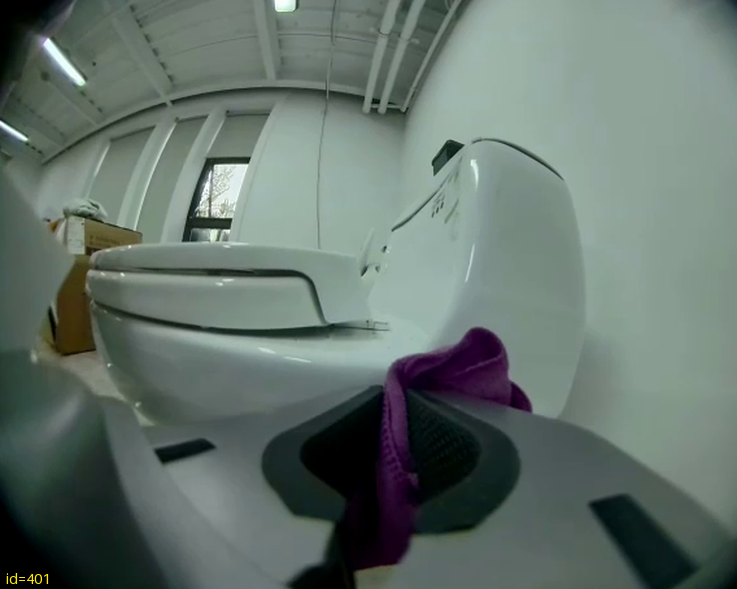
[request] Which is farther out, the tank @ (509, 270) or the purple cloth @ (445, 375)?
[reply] tank
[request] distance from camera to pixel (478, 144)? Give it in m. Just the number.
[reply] 0.158
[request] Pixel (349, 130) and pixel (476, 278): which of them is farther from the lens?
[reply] pixel (349, 130)
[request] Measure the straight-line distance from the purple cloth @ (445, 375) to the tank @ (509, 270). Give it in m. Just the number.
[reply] 0.098
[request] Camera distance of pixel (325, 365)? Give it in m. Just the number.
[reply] 0.115
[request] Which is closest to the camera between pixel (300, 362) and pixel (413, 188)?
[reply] pixel (300, 362)
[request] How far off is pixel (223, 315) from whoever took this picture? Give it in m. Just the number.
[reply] 0.124
